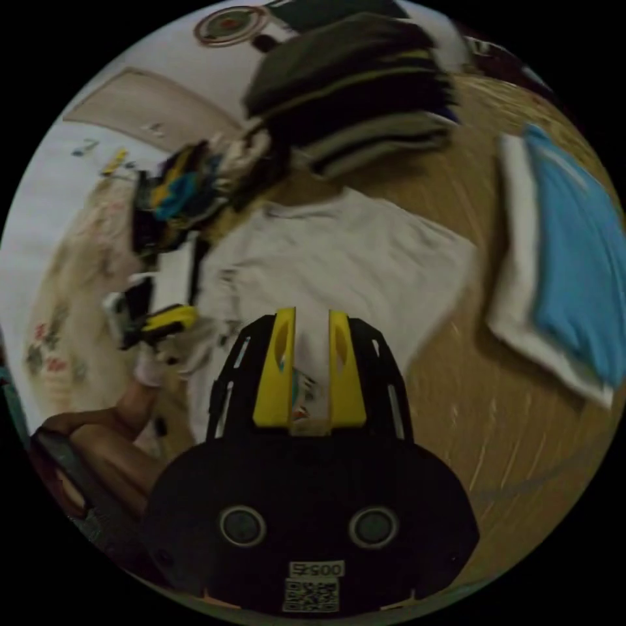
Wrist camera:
Q1. nearer the camera? point (241, 323) or point (297, 285)
A1. Point (297, 285) is the nearer one.

Q2. Measure point (231, 271) to point (439, 334), straight line.
A2. Close to 18.2 inches.

Q3. Less than 8 inches from the camera: is that where point (290, 256) is? Return a boolean.
A3. false

